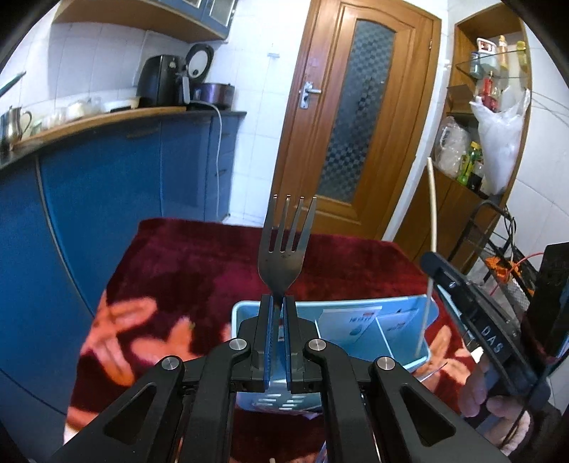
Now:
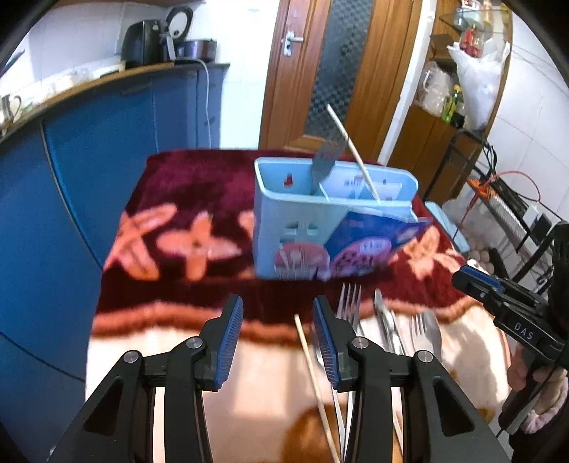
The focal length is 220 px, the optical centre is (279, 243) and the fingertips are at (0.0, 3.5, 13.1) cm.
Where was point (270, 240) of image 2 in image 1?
[247, 396]
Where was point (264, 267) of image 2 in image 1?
[243, 404]
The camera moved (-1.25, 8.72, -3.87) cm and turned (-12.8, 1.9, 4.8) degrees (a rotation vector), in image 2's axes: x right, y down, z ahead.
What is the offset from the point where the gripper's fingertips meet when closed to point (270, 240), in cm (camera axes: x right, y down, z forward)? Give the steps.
In image 1: (247, 396)
Lens distortion: too large to triangulate
Estimated depth ≈ 19.5 cm
Right of the camera = (x − centre x) × depth ÷ focal length = (270 − 279) × 19.5 ÷ 220 = -0.8 cm
Down from the camera = (y − centre y) × depth ÷ focal length = (240 − 243) × 19.5 ÷ 220 = -0.3 cm
From the fingertips = (right, down, depth) − fingertips = (-0.8, -0.3, 19.5) − (0.0, 3.5, 13.1) = (-0.8, -3.8, 6.4) cm
Between the fingers? no
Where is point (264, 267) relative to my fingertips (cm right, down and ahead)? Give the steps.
In image 1: (243, 404)
Lens distortion: too large to triangulate
Estimated depth ≈ 22.8 cm
Right of the camera = (x − centre x) × depth ÷ focal length = (264 − 279) × 22.8 ÷ 220 = -1.6 cm
Down from the camera = (y − centre y) × depth ÷ focal length = (267 − 243) × 22.8 ÷ 220 = 2.5 cm
From the fingertips = (right, down, depth) − fingertips = (-1.6, 2.5, 22.8) − (0.0, 3.5, 13.1) = (-1.6, -1.0, 9.7) cm
Between the fingers? no
